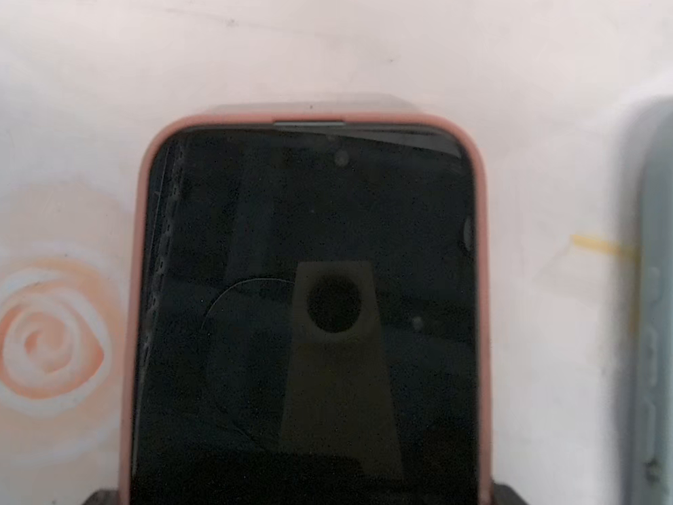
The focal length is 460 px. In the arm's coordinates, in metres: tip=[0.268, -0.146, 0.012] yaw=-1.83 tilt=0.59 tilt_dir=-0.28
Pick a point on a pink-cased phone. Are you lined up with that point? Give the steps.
Pink-cased phone: at (325, 112)
Going straight down, the gripper lands at: (299, 491)
Error right in the picture ≈ 0.006 m
Error up in the picture ≈ 0.077 m
Picture right, in the arm's axes = (cos(yaw), sin(yaw)) = (cos(-1.83), sin(-1.83)) = (-0.256, -0.967)
Picture up, in the arm's axes = (-sin(yaw), cos(yaw)) = (0.967, -0.256)
Move = error right * picture right + error up * picture up = 0.006 * (-0.256, -0.967) + 0.077 * (0.967, -0.256) = (0.073, -0.026) m
Target = tip + move = (0.268, -0.146) + (0.073, -0.026) = (0.341, -0.172) m
Length of the move = sqrt(0.073^2 + (-0.026)^2) = 0.077 m
Lined up (within 0.02 m)? 0.077 >= 0.02, so no
